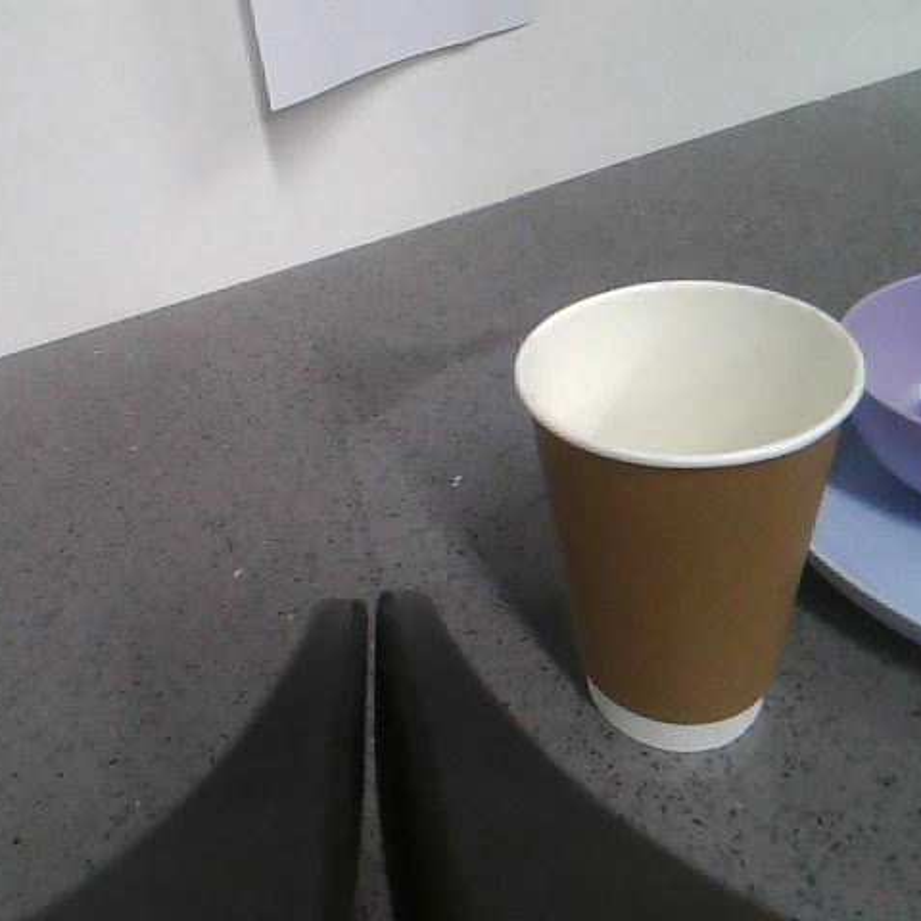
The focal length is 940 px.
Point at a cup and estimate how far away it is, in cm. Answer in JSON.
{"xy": [689, 403], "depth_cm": 29.6}
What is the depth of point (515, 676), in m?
0.325
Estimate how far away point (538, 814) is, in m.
0.072
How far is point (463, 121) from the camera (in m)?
0.631
